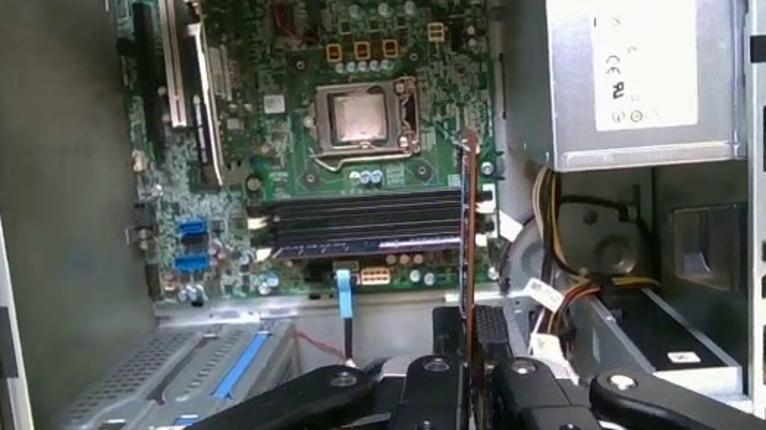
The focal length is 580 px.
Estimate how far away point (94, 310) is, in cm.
34.0
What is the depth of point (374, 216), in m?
0.39
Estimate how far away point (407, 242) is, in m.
0.38
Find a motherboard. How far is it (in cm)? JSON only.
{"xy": [305, 93], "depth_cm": 38.5}
